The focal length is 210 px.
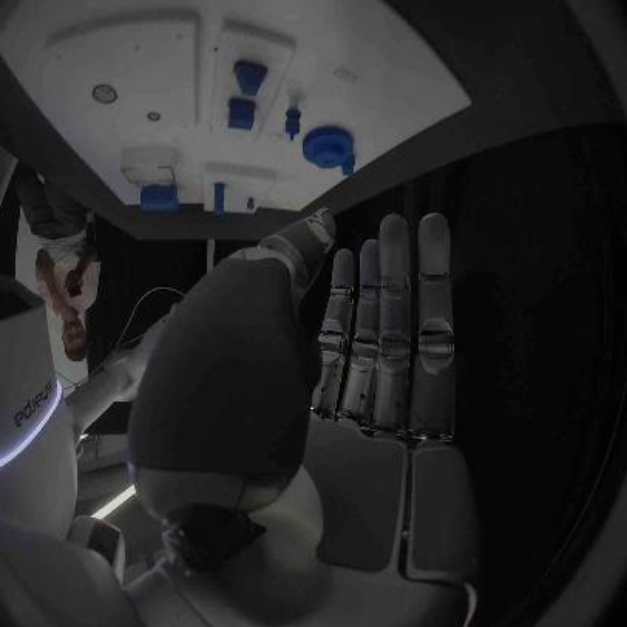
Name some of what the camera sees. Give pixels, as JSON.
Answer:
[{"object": "black tabletop", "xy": [434, 149]}, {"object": "white task board", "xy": [156, 64]}]

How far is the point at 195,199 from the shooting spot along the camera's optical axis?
32.0cm

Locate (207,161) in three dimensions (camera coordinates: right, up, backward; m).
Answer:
(-0.131, 0.153, -0.214)

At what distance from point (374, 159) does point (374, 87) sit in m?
0.111

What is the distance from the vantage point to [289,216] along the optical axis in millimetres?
447

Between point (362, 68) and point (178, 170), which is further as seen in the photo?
point (178, 170)

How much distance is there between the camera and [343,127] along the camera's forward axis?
0.180 metres

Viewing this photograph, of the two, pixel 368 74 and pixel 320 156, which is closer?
pixel 368 74

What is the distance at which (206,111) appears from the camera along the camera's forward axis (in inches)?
5.45

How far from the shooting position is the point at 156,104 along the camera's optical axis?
104mm

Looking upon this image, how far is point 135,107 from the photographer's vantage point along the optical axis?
9.7cm

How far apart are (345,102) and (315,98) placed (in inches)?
1.05

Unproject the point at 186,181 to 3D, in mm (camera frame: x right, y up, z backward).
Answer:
(-189, 157, -252)

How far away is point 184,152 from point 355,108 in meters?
0.193

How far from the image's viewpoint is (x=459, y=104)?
0.130m

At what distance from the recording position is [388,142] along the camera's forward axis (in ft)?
0.662

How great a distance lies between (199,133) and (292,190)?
177 mm

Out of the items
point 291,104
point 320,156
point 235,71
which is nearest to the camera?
point 235,71
